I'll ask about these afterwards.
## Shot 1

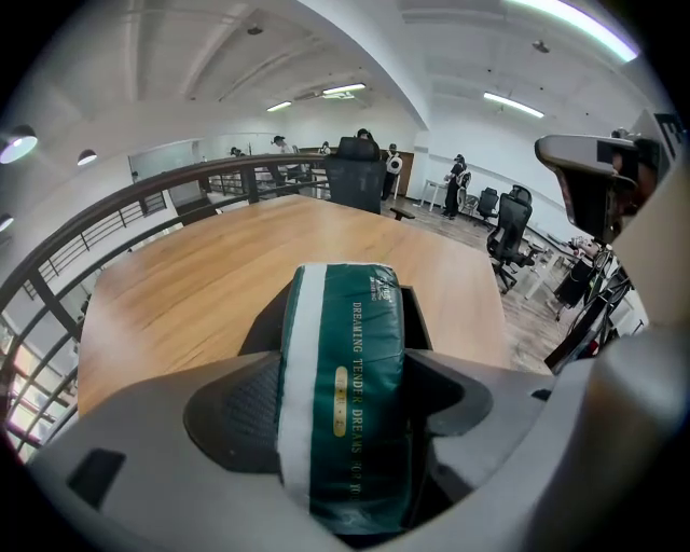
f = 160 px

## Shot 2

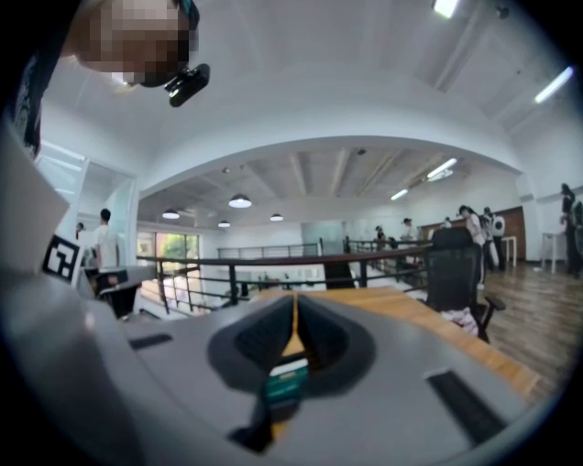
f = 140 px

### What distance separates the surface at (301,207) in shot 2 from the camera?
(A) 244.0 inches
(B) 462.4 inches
(A) 244.0 inches

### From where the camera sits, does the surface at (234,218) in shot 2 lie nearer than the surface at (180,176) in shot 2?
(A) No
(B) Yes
(A) No

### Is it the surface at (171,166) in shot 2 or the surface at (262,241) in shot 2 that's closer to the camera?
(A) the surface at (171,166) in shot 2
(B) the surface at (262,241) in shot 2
(A) the surface at (171,166) in shot 2

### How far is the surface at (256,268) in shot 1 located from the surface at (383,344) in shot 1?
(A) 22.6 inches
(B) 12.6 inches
(B) 12.6 inches

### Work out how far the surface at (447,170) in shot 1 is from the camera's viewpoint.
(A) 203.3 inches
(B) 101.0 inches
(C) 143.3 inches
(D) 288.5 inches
(C) 143.3 inches

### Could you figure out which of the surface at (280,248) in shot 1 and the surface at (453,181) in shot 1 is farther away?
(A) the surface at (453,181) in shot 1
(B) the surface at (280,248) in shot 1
(A) the surface at (453,181) in shot 1

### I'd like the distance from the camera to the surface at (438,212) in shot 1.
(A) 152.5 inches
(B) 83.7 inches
(A) 152.5 inches

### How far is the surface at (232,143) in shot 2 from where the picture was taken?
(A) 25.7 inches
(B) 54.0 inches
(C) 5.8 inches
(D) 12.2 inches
(B) 54.0 inches

